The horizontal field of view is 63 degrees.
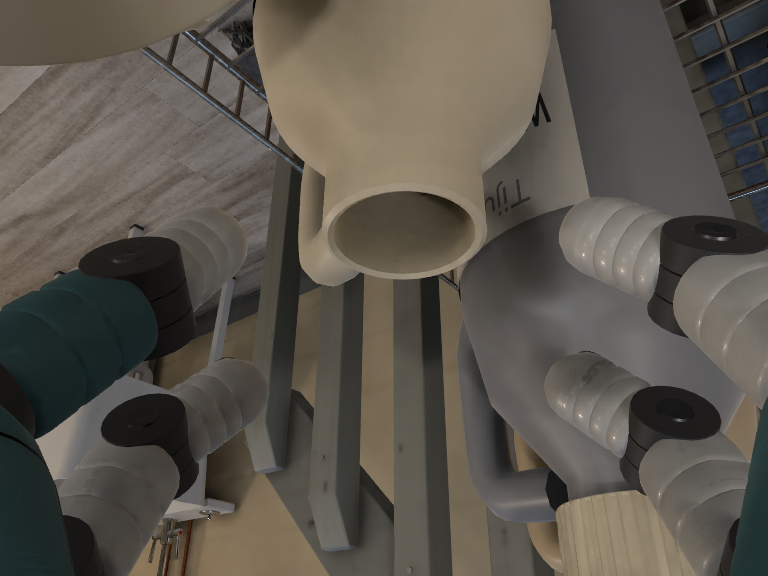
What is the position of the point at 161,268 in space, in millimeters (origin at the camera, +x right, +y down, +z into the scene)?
(-36, -3, 100)

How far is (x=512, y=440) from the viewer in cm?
55.3

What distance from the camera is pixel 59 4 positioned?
101 millimetres

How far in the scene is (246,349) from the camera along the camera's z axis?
2.422 meters

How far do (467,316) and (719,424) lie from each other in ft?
0.434

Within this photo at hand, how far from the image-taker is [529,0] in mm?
175

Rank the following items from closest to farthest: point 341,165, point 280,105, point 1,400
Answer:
point 1,400, point 341,165, point 280,105

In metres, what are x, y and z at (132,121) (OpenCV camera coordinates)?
(-0.693, -0.459, 1.724)

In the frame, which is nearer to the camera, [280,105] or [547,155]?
[280,105]

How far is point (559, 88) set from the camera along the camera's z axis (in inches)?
9.28

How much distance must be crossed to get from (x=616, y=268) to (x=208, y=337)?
2636mm

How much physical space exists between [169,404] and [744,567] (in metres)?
0.105

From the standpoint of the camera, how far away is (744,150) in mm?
768

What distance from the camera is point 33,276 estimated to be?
2.435 m

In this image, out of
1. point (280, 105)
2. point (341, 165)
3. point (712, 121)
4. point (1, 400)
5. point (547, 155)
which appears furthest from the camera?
point (712, 121)

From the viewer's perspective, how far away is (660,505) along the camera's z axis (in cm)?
11.0

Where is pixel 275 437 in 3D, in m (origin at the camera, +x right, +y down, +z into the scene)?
(-0.134, 0.185, 0.773)

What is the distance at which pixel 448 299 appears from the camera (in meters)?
1.894

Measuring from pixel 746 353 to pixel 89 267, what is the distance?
98 millimetres

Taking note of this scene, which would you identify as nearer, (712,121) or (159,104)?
(712,121)

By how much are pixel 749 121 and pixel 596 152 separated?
22.7cm

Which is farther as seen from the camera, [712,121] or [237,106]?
[712,121]

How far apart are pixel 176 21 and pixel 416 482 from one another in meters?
0.548
